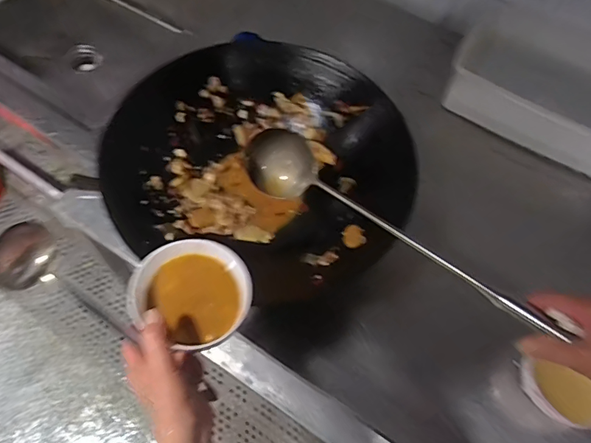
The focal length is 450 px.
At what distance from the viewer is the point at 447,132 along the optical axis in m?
0.814

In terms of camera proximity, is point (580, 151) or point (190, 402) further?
point (580, 151)

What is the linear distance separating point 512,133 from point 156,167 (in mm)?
585

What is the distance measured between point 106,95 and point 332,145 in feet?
2.235

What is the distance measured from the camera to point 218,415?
3.813ft

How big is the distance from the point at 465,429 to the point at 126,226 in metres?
0.508

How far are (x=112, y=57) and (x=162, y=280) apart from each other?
0.964m

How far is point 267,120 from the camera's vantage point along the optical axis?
76.1 centimetres

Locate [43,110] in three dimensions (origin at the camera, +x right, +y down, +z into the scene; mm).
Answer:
(-437, -193, 748)

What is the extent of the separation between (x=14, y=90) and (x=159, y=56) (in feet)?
1.662

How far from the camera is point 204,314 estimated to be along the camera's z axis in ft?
1.548

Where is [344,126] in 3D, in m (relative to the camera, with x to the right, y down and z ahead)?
(0.076, -0.148, 0.716)

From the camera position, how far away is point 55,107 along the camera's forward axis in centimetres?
77.2

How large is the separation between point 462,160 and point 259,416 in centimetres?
81.2

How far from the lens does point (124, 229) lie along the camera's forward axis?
555 millimetres

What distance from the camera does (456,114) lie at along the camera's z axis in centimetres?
82.0

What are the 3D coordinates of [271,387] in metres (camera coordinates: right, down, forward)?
(-0.058, 0.395, 1.071)

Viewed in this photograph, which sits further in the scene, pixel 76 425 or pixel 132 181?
pixel 76 425

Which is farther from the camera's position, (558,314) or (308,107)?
(308,107)

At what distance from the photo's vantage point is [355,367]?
629 mm

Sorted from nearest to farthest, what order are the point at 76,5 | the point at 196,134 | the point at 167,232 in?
the point at 167,232, the point at 196,134, the point at 76,5

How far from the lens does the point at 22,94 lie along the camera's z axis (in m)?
0.746

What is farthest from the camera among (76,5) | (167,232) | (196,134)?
(76,5)
